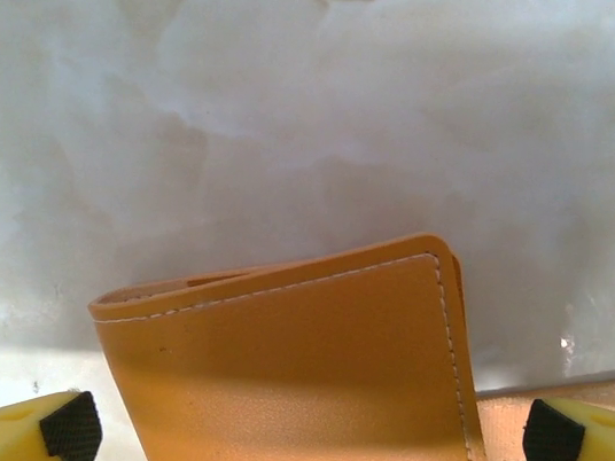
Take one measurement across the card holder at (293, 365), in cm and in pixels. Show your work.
True size ≈ 7.0 cm
Opposite edges: (136, 427), (472, 378)
Apparent size = √((472 − 136)² + (427 − 378)²) = 340 px
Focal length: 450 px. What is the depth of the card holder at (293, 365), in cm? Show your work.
Depth = focal length × true size ÷ apparent size = 450 × 7.0 ÷ 340 = 9.3 cm
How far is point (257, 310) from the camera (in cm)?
8.4
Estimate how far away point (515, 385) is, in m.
0.105
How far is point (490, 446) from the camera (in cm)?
11.0
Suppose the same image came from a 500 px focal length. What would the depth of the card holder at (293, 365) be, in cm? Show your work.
Depth = focal length × true size ÷ apparent size = 500 × 7.0 ÷ 340 = 10.3 cm
